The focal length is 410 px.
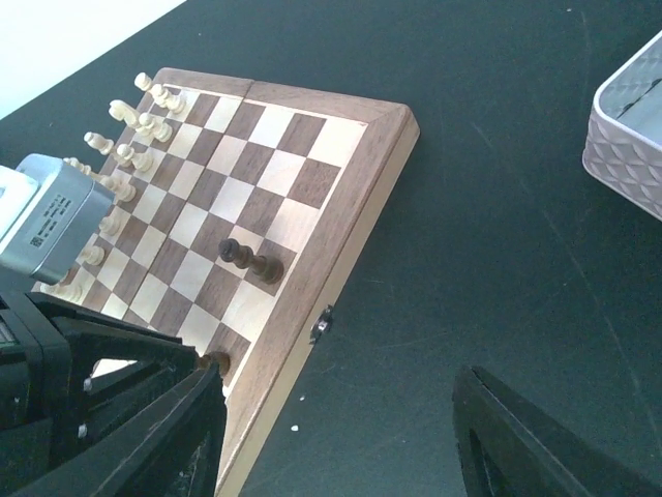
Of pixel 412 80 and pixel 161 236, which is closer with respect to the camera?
pixel 412 80

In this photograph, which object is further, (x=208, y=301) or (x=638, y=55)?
(x=208, y=301)

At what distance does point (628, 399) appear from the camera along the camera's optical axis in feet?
0.576

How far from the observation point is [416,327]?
22.8 centimetres

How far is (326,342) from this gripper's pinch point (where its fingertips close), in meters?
0.158

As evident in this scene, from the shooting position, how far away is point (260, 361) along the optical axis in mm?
240

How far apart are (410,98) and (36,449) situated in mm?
276

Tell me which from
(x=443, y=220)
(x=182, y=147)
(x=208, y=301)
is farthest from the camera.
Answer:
(x=182, y=147)

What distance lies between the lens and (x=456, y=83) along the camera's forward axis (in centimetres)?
26.8

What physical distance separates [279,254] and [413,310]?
90mm

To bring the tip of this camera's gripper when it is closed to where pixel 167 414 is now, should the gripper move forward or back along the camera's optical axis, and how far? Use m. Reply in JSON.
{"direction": "back", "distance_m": 0.027}

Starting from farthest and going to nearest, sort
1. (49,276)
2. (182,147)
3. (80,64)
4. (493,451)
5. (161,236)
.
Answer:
1. (80,64)
2. (182,147)
3. (161,236)
4. (49,276)
5. (493,451)

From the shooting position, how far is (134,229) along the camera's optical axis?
1.105 ft

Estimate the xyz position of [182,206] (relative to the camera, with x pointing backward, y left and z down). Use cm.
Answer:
(-31.7, 11.3, -3.4)

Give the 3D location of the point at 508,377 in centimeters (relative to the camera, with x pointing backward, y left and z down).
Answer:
(-19.9, -9.0, 6.3)

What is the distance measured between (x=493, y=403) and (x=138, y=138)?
397mm

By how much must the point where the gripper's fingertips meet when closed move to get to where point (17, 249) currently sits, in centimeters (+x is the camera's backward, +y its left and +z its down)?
(-4.2, 10.9, -3.4)

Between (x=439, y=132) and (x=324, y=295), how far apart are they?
12.9 cm

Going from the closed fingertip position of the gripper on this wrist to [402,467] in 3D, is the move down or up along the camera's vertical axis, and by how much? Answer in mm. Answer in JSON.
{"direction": "down", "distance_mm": 79}

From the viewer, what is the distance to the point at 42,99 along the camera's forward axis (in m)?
0.591

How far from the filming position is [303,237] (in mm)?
254

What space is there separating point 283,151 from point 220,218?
66 millimetres

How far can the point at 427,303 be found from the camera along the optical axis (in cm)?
23.0

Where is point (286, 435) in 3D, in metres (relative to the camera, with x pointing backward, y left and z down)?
(-0.243, 0.025, 0.112)

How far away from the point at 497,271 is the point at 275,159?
0.164m

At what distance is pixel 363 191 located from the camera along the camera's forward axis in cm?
24.5
